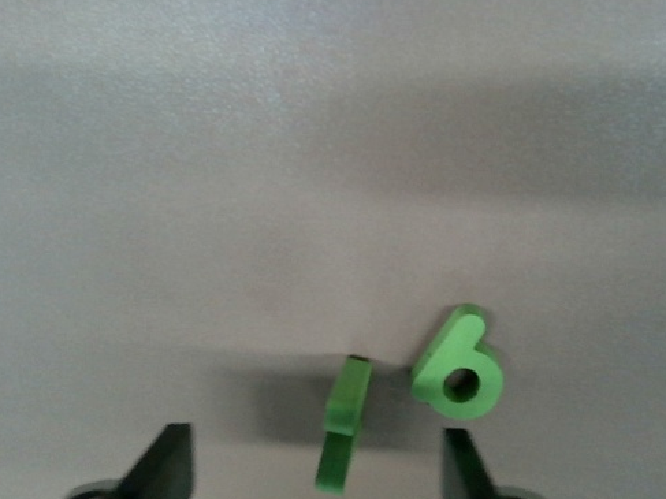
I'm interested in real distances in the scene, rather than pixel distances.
The point at (x=231, y=104) and the point at (x=294, y=254) are 46 millimetres apart.
By my estimate, the point at (x=576, y=331) is 153 millimetres from the camera.
Along the camera's viewing axis, the point at (x=242, y=455) is 183 millimetres out.
Of the point at (x=231, y=104) and the point at (x=424, y=480), the one sitting further away is the point at (x=424, y=480).
The point at (x=294, y=254) sits 159 millimetres from the camera.
The 3D distance between the point at (x=424, y=480) and the point at (x=576, y=331) comes to 71 millimetres.
Comparing how far the point at (x=4, y=335) and the point at (x=434, y=290) are from the camera, the nearer is the point at (x=434, y=290).
